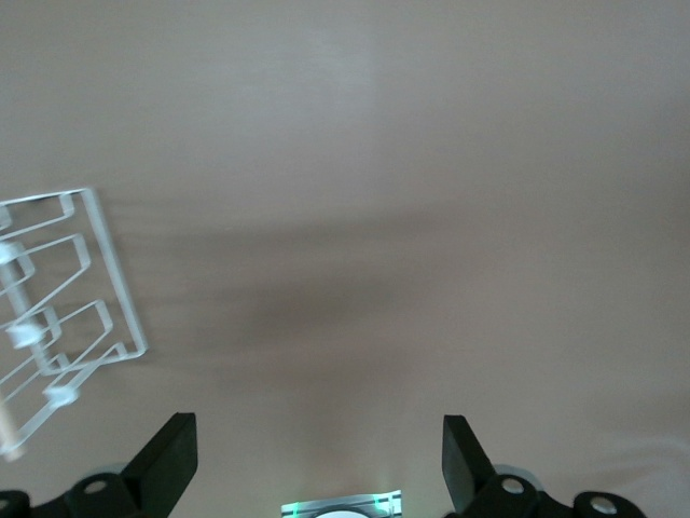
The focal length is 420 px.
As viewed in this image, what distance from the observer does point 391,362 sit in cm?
60.5

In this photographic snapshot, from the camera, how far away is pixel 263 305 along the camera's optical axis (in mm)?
563

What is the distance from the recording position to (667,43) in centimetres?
50.3

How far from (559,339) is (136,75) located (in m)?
0.658

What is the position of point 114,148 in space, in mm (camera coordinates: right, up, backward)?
(-275, 136, -488)

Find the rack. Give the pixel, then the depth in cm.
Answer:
(65, 313), 54.3 cm

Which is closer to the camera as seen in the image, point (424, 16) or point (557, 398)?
point (424, 16)

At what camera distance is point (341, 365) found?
601 mm

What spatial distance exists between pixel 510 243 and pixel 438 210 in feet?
0.370

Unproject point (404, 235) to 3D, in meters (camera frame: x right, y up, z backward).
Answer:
(0.074, 0.036, -0.549)

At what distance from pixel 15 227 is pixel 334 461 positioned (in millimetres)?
542

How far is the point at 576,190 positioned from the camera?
55.0cm

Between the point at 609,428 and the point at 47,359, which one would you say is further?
the point at 609,428

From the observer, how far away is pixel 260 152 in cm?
50.3

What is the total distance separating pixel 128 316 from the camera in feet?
1.810

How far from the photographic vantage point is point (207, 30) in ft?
1.506

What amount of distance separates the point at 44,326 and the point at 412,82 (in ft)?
1.848
